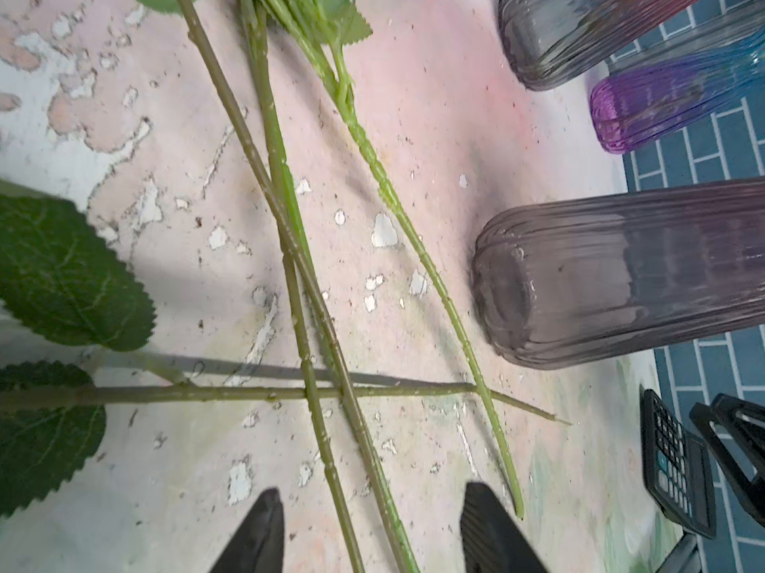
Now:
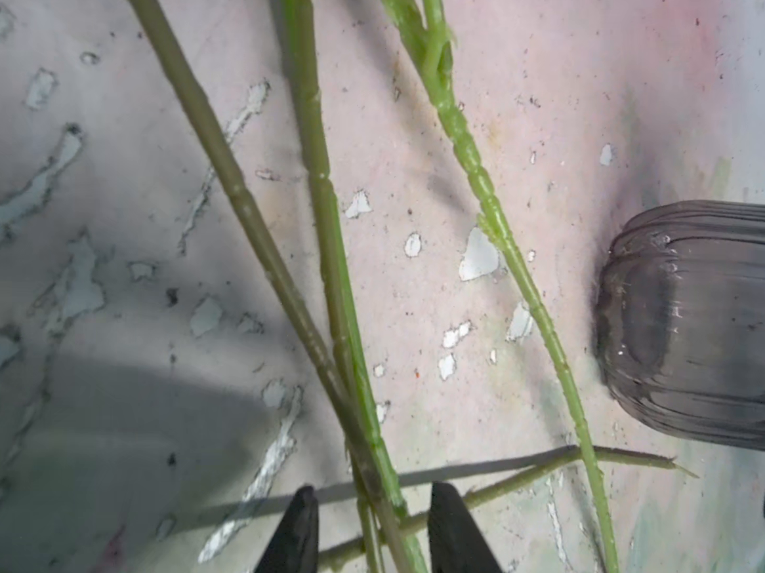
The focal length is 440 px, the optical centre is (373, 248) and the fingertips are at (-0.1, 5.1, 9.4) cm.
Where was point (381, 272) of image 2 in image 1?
[321, 231]
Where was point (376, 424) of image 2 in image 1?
[331, 330]
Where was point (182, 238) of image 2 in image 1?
[203, 188]
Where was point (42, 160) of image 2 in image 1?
[130, 133]
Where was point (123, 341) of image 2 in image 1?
[172, 243]
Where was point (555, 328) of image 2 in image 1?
[445, 288]
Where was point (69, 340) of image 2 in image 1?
[143, 236]
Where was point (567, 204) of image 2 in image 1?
[440, 209]
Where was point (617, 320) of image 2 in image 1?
[488, 294]
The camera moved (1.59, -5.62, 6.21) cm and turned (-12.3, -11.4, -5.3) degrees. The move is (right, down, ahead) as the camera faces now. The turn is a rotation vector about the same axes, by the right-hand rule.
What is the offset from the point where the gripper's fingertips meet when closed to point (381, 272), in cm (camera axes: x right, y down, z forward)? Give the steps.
In image 1: (321, 231)
Lens distortion: small
Without the rotation = (321, 231) rotated by (12.3, 11.4, 5.3) degrees = (415, 133)
Disparity in y = 133 - 272 = -139 px
Pixels from centre = 133 - 248 = -115 px
Depth = (focal length * move down - pixels from centre * move ahead) / disparity = (440 * (-5.62) - (-115) * 6.21) / (-139) = (-2472.8 - (-714.15)) / (-139) = -1758.65 / (-139) = 12.7 cm
Right of the camera = (x - centre x) * depth / focal length = (381 - 373) * 12.7 / 440 = 0.2 cm
Down from the camera = (y - centre y) * depth / focal length = (272 - 248) * 12.7 / 440 = 0.7 cm
From the fingertips = (right, down, depth) - fingertips = (0.2, 0.7, 12.7) - (-0.1, 5.1, 9.4) = (0.3, -4.4, 3.3) cm
Between the fingers? no
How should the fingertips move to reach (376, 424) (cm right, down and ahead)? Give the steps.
In image 1: (331, 330)
Lens distortion: small
Without the rotation = (331, 330) rotated by (12.3, 11.4, 5.3) degrees = (416, 234)
Disparity in y = 234 - 424 = -190 px
Pixels from centre = 234 - 248 = -14 px
Depth = (focal length * move down - pixels from centre * move ahead) / disparity = (440 * (-5.62) - (-14) * 6.21) / (-190) = (-2472.8 - (-86.94)) / (-190) = -2385.86 / (-190) = 12.6 cm
Right of the camera ≈ 0.1 cm
Down from the camera ≈ 4.6 cm
From the fingertips = (right, down, depth) - fingertips = (0.1, 4.6, 12.6) - (-0.1, 5.1, 9.4) = (0.2, -0.5, 3.2) cm
Between the fingers? no
